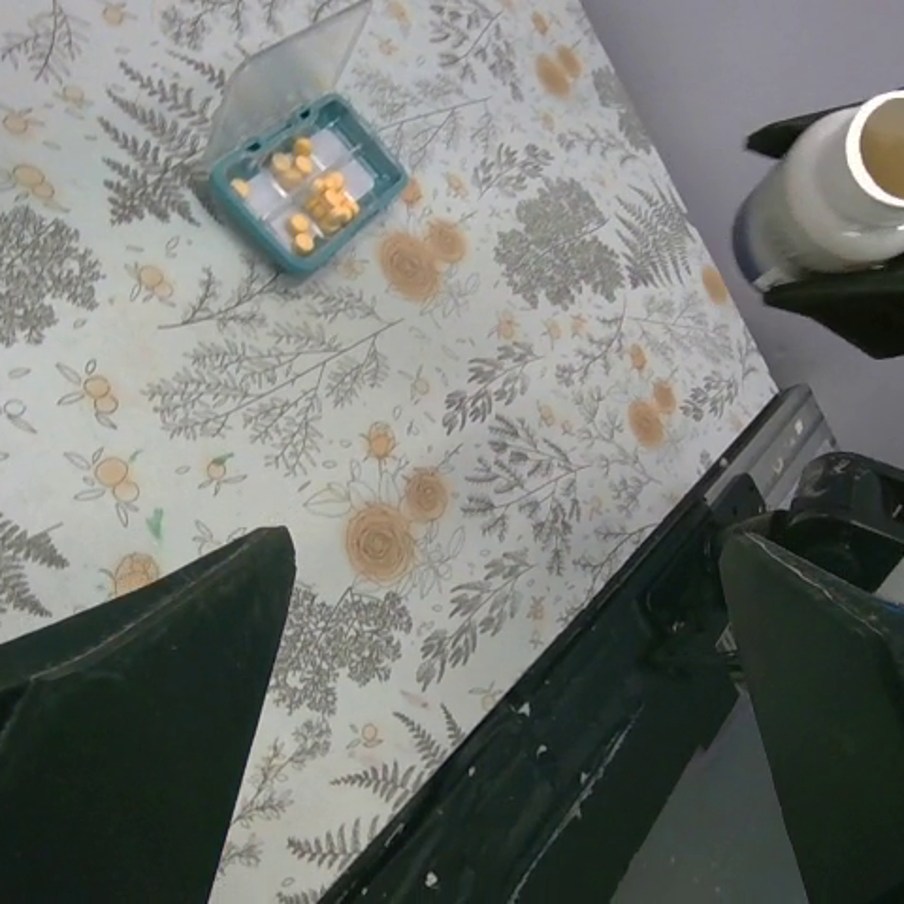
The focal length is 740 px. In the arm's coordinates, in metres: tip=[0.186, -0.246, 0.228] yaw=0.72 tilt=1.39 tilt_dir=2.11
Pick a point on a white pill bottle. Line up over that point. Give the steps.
White pill bottle: pixel (857, 189)
Going straight down, the gripper lands at: (149, 669)
Gap right in the image ≈ 0.086 m
Gap up in the image ≈ 0.116 m
Image right, in the arm's axes = (cos(yaw), sin(yaw)) = (cos(0.72), sin(0.72)) = (0.752, 0.659)
Image up, in the arm's axes = (-sin(yaw), cos(yaw)) = (-0.659, 0.752)
Move = gap right × image right + gap up × image up = 0.086 × (0.752, 0.659) + 0.116 × (-0.659, 0.752) = (-0.012, 0.144) m
Target = tip + move = (0.186, -0.246) + (-0.012, 0.144) = (0.174, -0.102) m
Distance to move = √((-0.012)² + 0.144²) = 0.144 m
Lined up before the move (within 0.02 m)? 0.144 ≥ 0.02, so no
